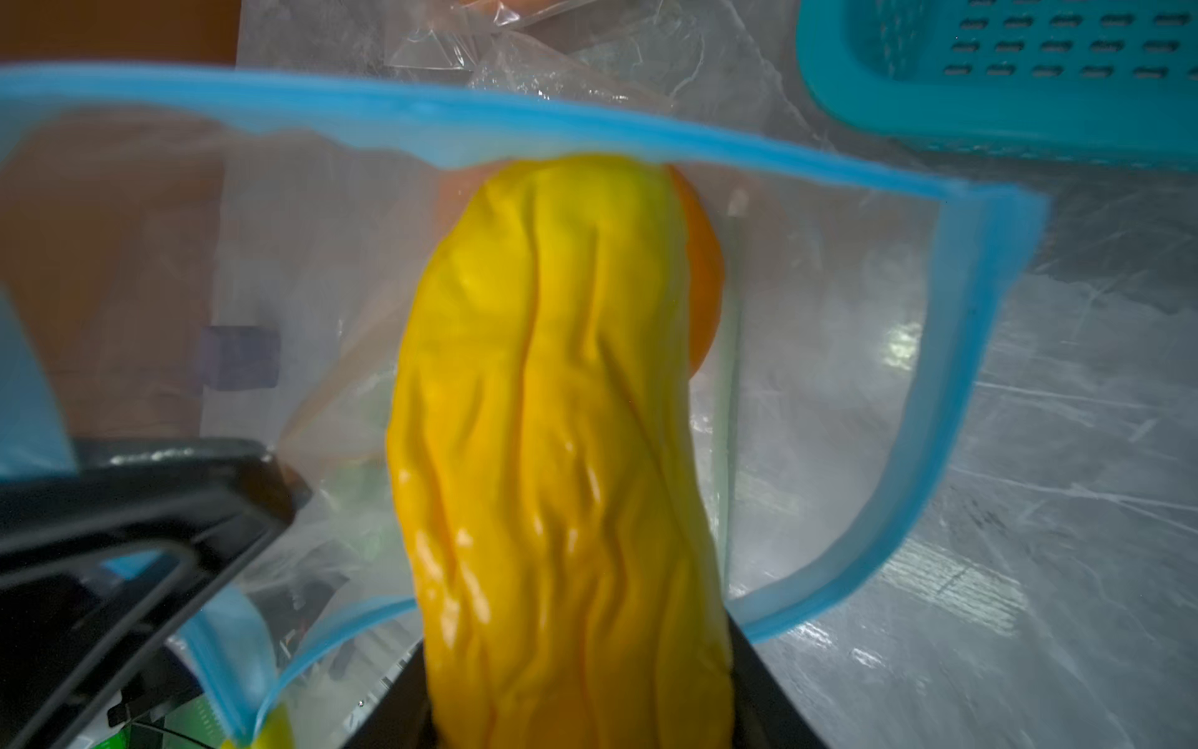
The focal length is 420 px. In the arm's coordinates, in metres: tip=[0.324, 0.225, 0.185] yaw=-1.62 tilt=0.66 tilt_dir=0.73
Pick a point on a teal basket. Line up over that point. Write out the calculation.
Teal basket: pixel (1021, 97)
Going straight down, the gripper lands at: (727, 457)
Error right in the image ≈ 0.090 m
Error up in the image ≈ 0.116 m
Image right, in the arm's axes = (cos(yaw), sin(yaw)) = (cos(-1.62), sin(-1.62)) = (-0.049, -0.999)
Image up, in the arm's axes = (-sin(yaw), cos(yaw)) = (0.999, -0.049)
Move = error right × image right + error up × image up = 0.090 × (-0.049, -0.999) + 0.116 × (0.999, -0.049) = (0.111, -0.096) m
Goal = tip + move = (0.324, 0.225) + (0.111, -0.096) = (0.435, 0.129) m
Length of the move = √(0.111² + (-0.096)²) = 0.147 m
Already lined up (within 0.02 m)? 0.147 ≥ 0.02, so no
